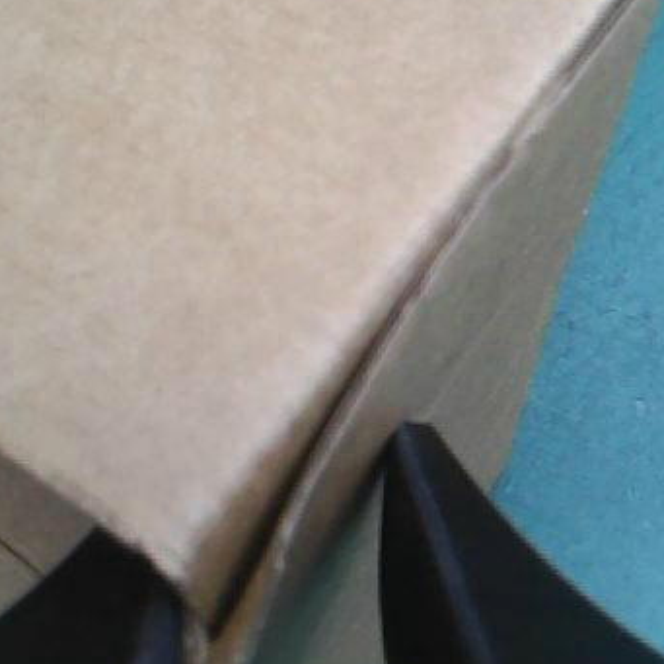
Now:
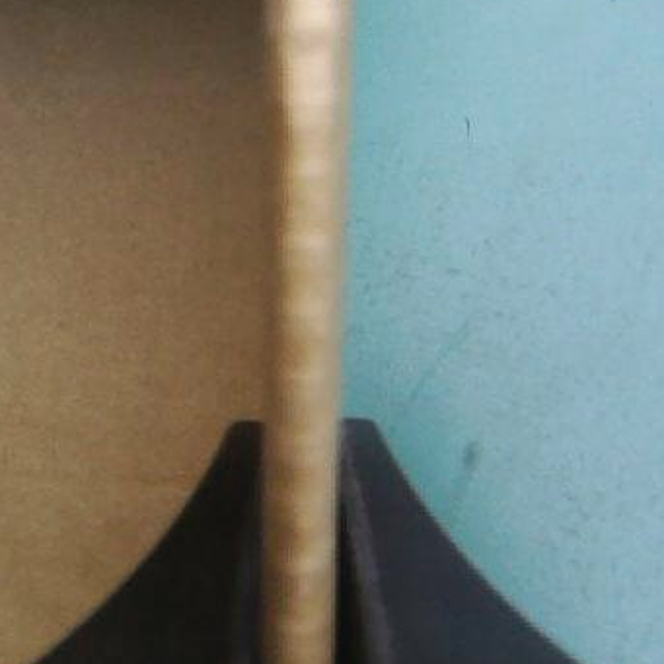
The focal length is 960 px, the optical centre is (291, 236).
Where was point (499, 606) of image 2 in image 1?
on the gripper
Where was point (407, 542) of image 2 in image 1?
on the gripper
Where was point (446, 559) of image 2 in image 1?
on the gripper
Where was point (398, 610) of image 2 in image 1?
on the gripper
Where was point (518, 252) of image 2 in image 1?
out of view
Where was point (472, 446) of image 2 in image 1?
out of view
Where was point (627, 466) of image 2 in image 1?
out of view
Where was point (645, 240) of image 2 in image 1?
out of view
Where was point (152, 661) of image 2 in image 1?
on the gripper
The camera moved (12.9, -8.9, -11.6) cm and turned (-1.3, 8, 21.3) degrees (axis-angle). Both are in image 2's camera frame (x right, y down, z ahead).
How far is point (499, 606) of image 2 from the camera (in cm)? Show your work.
Same point in image 1: it moves with the camera, so can't triangulate
Depth: about 7.9 cm
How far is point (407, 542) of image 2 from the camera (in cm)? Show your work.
Same point in image 1: it moves with the camera, so can't triangulate
Depth: about 9.1 cm
